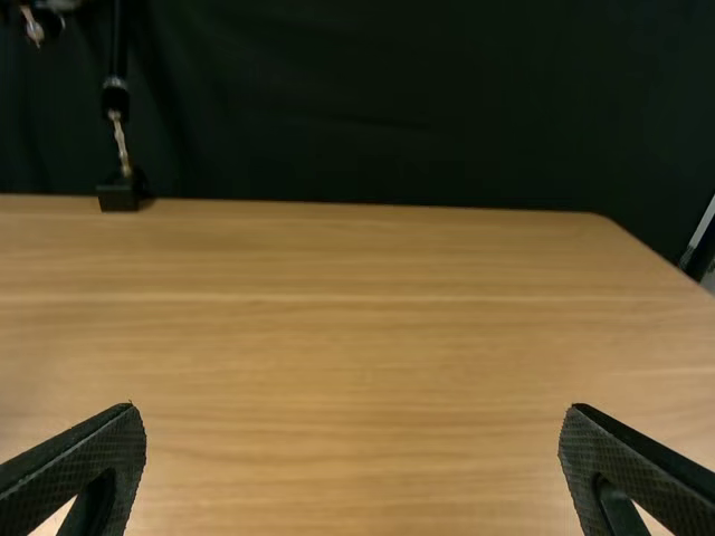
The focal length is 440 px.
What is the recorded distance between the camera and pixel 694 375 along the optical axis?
371 millimetres

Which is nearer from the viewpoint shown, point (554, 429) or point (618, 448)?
point (618, 448)

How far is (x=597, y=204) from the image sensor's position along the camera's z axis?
0.72 meters

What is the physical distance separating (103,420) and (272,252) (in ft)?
1.38

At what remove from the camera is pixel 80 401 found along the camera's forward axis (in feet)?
0.99

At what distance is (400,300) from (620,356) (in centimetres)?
20.5

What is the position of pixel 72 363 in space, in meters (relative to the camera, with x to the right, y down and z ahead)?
(-0.216, 0.073, 0.334)

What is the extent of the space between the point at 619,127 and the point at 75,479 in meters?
0.79

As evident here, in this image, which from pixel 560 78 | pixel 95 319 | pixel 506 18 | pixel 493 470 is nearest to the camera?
pixel 493 470

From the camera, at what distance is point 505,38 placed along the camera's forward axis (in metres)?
0.60

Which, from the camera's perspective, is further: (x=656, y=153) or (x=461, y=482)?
(x=656, y=153)

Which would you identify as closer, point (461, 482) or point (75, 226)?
point (461, 482)

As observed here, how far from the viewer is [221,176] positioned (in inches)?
26.81

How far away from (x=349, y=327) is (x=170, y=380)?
15.5 cm

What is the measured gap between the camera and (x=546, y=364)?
1.215ft

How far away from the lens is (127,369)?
333 millimetres

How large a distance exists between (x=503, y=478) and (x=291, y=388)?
0.521 ft

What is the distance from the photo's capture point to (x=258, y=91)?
2.043 ft

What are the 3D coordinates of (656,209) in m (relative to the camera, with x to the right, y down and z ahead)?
(0.518, -0.103, 0.726)

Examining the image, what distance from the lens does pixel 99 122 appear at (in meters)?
0.64

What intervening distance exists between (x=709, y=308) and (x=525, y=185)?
31.3 cm

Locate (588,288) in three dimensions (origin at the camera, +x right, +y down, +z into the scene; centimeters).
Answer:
(26.5, 2.1, 48.1)

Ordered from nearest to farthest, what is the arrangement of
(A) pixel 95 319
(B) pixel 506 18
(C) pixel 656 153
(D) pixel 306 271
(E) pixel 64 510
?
(E) pixel 64 510
(A) pixel 95 319
(D) pixel 306 271
(B) pixel 506 18
(C) pixel 656 153
